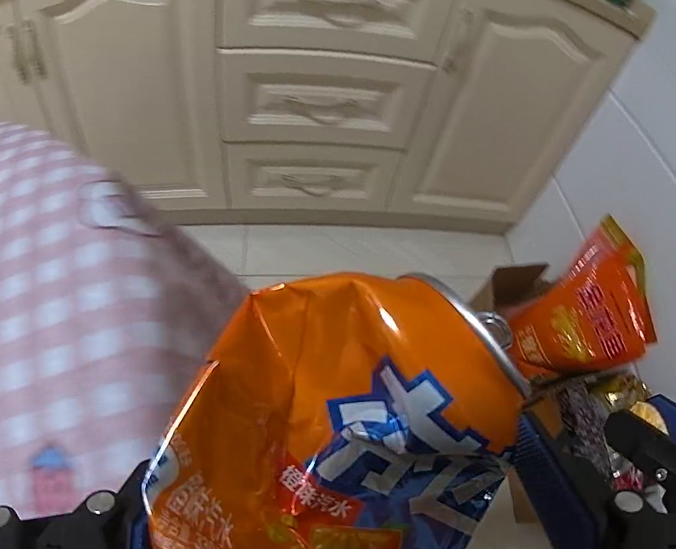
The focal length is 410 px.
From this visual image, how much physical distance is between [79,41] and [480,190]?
98.9cm

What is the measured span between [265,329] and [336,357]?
0.018m

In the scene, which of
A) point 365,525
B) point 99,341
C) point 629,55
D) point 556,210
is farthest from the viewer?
point 556,210

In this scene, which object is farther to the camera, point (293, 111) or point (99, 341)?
point (293, 111)

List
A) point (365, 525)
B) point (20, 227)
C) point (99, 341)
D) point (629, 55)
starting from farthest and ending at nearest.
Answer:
point (629, 55) > point (20, 227) > point (99, 341) > point (365, 525)

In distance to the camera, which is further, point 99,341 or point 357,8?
point 357,8

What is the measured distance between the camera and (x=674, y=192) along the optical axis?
0.550 m

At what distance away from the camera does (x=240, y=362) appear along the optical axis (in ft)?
0.295

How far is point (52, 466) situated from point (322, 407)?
0.379 feet

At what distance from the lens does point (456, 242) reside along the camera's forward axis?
1.143 metres

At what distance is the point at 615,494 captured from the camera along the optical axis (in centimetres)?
6.3

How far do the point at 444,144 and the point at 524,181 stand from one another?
0.273m

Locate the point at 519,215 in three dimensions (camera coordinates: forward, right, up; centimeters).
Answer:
(107.6, 51.9, 17.9)

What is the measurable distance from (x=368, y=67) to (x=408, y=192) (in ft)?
1.235

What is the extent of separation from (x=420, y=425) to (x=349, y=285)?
36mm

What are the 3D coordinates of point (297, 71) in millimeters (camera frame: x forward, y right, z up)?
(688, -80, 381)

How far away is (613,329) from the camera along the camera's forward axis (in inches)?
26.21

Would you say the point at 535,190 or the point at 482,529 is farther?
the point at 535,190

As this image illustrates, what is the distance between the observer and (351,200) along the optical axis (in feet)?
3.325

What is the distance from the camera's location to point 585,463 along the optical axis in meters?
0.076

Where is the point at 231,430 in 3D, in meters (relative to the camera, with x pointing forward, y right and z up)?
(0.085, -0.025, -0.035)

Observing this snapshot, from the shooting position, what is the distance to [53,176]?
0.191 m

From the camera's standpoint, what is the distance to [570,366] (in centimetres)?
73.3
